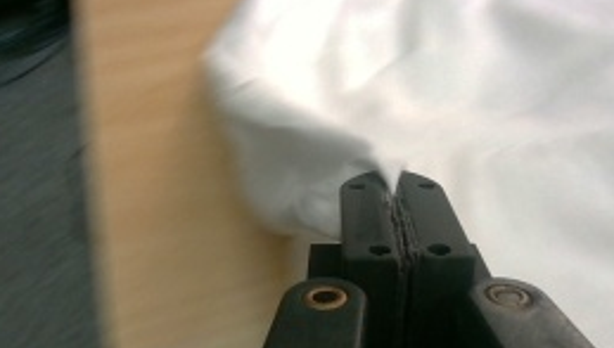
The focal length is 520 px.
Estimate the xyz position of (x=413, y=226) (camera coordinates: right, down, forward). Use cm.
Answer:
(1.9, 0.9, 9.1)

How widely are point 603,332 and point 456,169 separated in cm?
11.8

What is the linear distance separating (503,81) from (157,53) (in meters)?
0.26

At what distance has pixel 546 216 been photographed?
283 mm

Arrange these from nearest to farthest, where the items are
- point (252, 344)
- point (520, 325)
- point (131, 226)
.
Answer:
point (520, 325) → point (252, 344) → point (131, 226)

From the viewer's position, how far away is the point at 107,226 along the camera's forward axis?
293mm

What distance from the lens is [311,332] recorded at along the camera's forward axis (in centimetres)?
6.7

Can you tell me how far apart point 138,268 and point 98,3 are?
10.93 inches

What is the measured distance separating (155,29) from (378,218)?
0.38m

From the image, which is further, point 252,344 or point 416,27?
point 416,27

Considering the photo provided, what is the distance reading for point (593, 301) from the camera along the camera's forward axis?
249 millimetres

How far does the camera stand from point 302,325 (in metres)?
0.07

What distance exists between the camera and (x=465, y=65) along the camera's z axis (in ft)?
1.20

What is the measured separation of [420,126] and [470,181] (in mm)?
50

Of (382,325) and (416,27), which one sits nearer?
(382,325)

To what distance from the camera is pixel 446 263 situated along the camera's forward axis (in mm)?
79

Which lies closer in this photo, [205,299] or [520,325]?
[520,325]

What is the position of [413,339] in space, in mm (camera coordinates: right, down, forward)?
(18, 27, 83)

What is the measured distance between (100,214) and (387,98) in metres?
0.19

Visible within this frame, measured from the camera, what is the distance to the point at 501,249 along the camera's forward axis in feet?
0.89

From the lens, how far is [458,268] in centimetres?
8.0

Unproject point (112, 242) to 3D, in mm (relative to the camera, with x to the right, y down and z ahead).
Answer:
(-105, 38, 284)

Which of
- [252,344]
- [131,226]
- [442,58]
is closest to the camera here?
[252,344]
